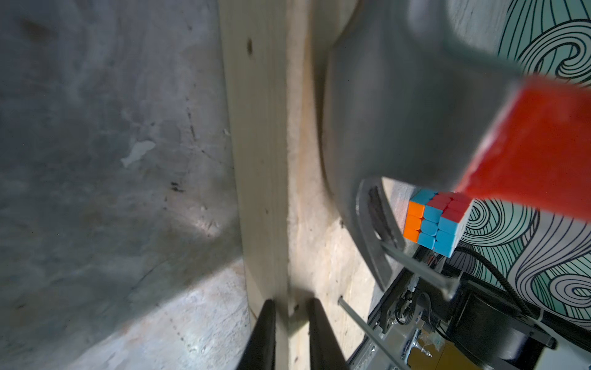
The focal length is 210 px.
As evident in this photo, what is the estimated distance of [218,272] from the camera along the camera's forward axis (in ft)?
0.335

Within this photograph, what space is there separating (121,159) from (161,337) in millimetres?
76

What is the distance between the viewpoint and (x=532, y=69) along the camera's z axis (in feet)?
1.242

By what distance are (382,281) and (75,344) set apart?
12.1 cm

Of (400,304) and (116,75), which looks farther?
(400,304)

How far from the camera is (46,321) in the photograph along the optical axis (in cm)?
6.5

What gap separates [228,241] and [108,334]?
52mm

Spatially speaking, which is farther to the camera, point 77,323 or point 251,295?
point 251,295

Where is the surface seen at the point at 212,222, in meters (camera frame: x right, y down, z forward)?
(-0.035, 0.014, 0.093)

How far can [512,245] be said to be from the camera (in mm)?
507

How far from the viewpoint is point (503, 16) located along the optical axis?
1.051ft

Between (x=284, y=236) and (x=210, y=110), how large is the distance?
0.172ft

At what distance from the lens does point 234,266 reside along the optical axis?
10.8 cm

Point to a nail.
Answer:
(419, 270)

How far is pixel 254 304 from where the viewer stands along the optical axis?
4.39 inches

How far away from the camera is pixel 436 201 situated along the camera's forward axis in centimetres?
25.4

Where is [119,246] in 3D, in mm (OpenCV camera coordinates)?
(-60, 19, 72)

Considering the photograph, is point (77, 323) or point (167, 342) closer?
point (77, 323)
